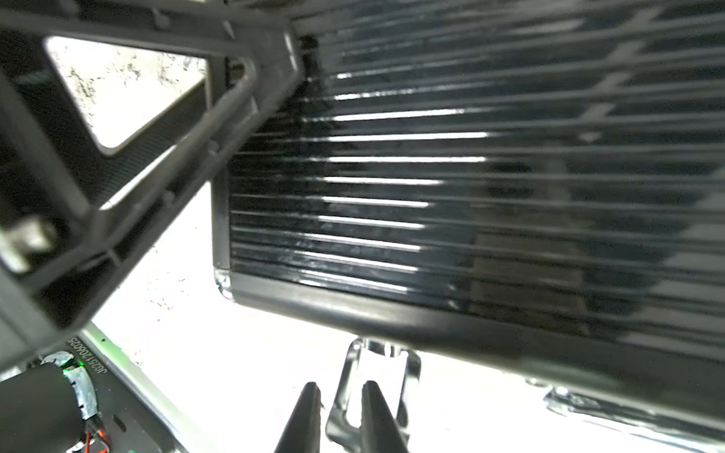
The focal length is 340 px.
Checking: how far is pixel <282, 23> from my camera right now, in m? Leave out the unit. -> 0.085
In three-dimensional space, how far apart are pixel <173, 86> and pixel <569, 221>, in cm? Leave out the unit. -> 21.5
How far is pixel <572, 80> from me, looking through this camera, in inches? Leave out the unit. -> 3.0
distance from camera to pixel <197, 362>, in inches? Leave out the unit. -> 8.4
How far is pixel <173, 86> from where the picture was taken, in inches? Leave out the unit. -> 7.8
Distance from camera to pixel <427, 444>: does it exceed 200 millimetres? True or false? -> false
